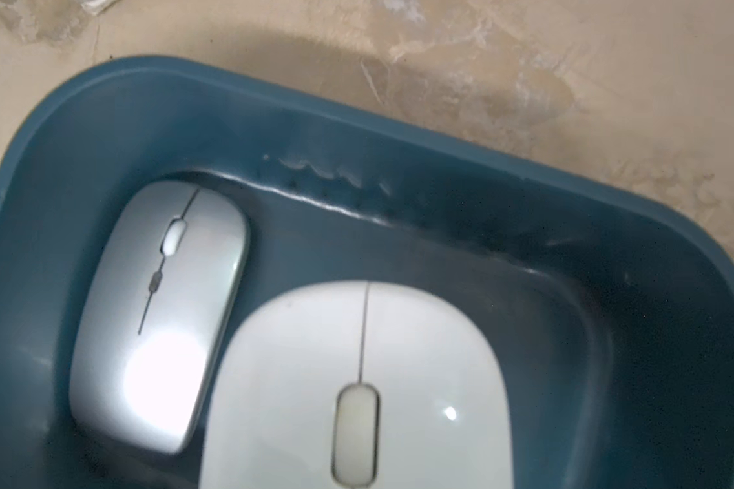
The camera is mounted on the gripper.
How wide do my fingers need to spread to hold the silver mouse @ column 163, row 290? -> The real-world width of the silver mouse @ column 163, row 290 is close to 5.7 cm.
